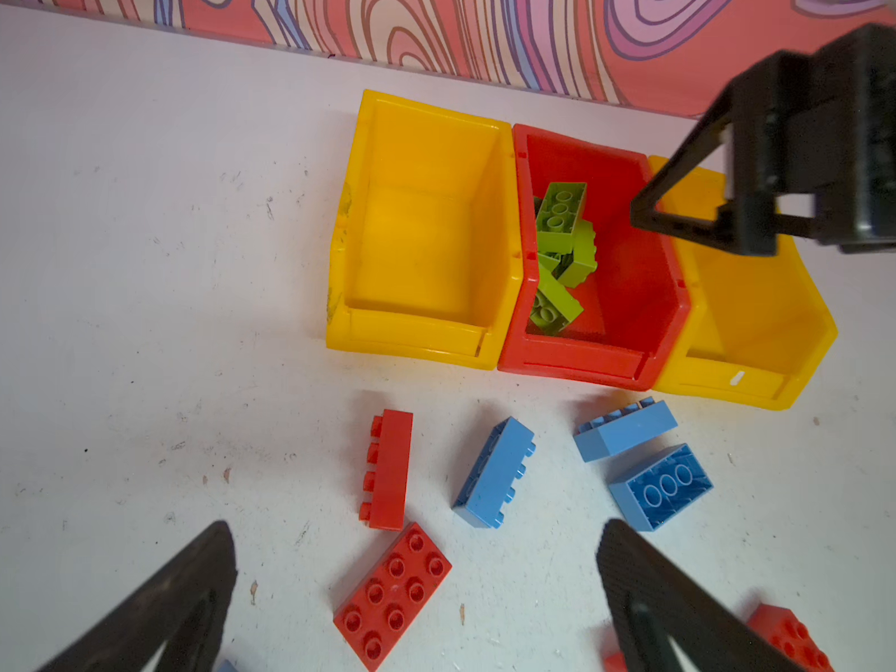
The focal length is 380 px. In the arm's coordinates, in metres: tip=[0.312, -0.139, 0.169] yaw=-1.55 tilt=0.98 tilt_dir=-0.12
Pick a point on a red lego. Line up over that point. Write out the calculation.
Red lego: pixel (378, 612)
Going straight down, the gripper lands at: (360, 548)
Error right in the image ≈ 0.009 m
Error up in the image ≈ -0.028 m
Image right, in the arm's axes = (cos(yaw), sin(yaw)) = (cos(-1.55), sin(-1.55)) = (0.021, -1.000)
Image up, in the arm's axes = (-sin(yaw), cos(yaw)) = (1.000, 0.021)
Move = error right × image right + error up × image up = 0.009 × (0.021, -1.000) + (-0.028) × (1.000, 0.021) = (-0.028, -0.010) m
Target = tip + move = (0.312, -0.139) + (-0.028, -0.010) = (0.284, -0.149) m
Distance to move = √((-0.028)² + (-0.010)²) = 0.030 m
Already lined up (within 0.02 m)? 0.030 ≥ 0.02, so no
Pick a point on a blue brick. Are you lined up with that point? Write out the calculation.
Blue brick: pixel (498, 467)
Going straight down, the gripper lands at: (360, 548)
Error right in the image ≈ 0.080 m
Error up in the image ≈ 0.041 m
Image right, in the arm's axes = (cos(yaw), sin(yaw)) = (cos(-1.55), sin(-1.55)) = (0.021, -1.000)
Image up, in the arm's axes = (-sin(yaw), cos(yaw)) = (1.000, 0.021)
Move = error right × image right + error up × image up = 0.080 × (0.021, -1.000) + 0.041 × (1.000, 0.021) = (0.043, -0.079) m
Target = tip + move = (0.312, -0.139) + (0.043, -0.079) = (0.355, -0.218) m
Distance to move = √(0.043² + (-0.079)²) = 0.090 m
Lined up (within 0.02 m)? 0.090 ≥ 0.02, so no
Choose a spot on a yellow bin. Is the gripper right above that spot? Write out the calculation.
Yellow bin: pixel (427, 248)
Going straight down, the gripper lands at: (360, 548)
Error right in the image ≈ 0.044 m
Error up in the image ≈ 0.216 m
Image right, in the arm's axes = (cos(yaw), sin(yaw)) = (cos(-1.55), sin(-1.55)) = (0.021, -1.000)
Image up, in the arm's axes = (-sin(yaw), cos(yaw)) = (1.000, 0.021)
Move = error right × image right + error up × image up = 0.044 × (0.021, -1.000) + 0.216 × (1.000, 0.021) = (0.217, -0.039) m
Target = tip + move = (0.312, -0.139) + (0.217, -0.039) = (0.529, -0.178) m
Distance to move = √(0.217² + (-0.039)²) = 0.220 m
Lined up (within 0.02 m)? 0.220 ≥ 0.02, so no
